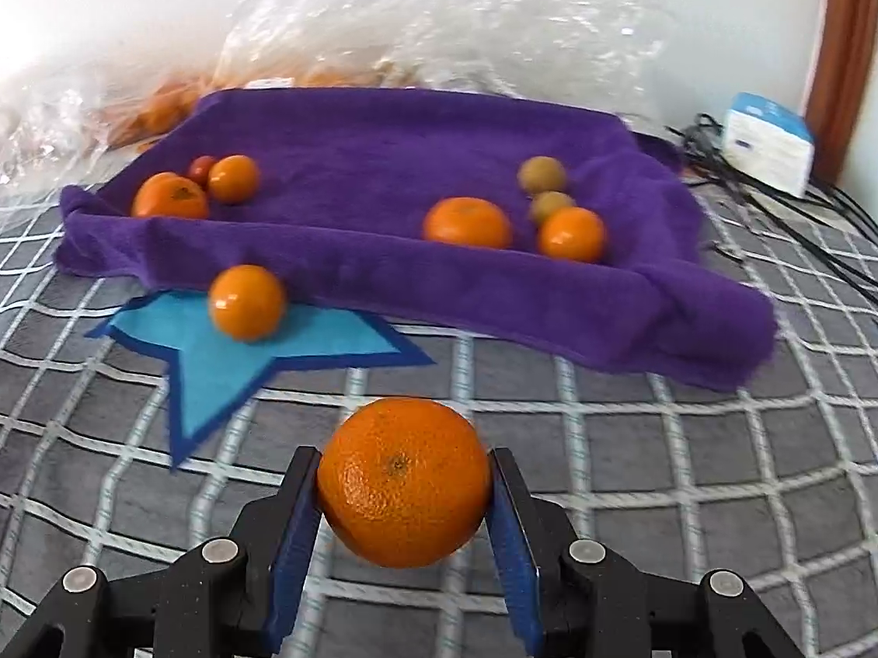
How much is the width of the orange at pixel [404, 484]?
around 3.9 cm

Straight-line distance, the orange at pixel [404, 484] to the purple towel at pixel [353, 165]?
around 26.5 cm

